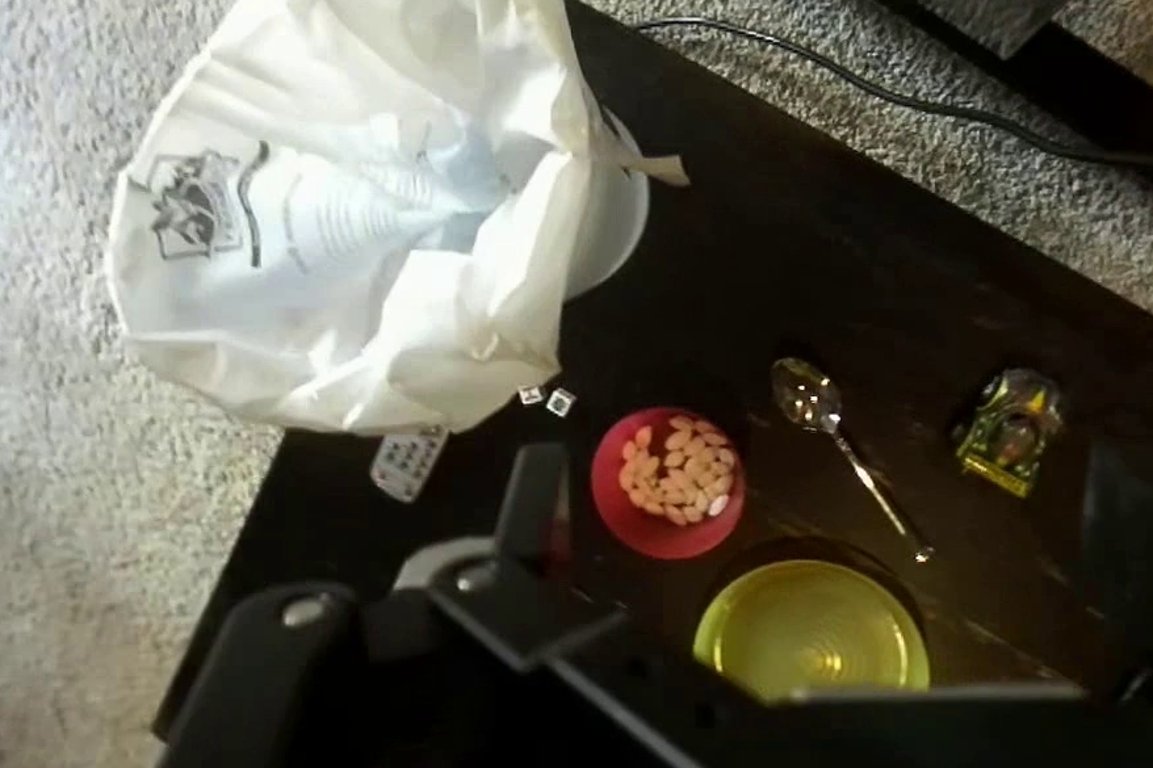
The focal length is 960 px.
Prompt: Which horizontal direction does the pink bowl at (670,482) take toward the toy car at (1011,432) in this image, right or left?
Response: right

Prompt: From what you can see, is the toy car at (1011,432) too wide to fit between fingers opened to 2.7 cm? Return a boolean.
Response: true

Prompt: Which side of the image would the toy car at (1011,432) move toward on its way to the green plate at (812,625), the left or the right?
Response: left

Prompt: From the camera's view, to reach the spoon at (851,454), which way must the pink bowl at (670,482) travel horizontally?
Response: right

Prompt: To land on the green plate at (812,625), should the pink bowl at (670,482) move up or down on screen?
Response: down

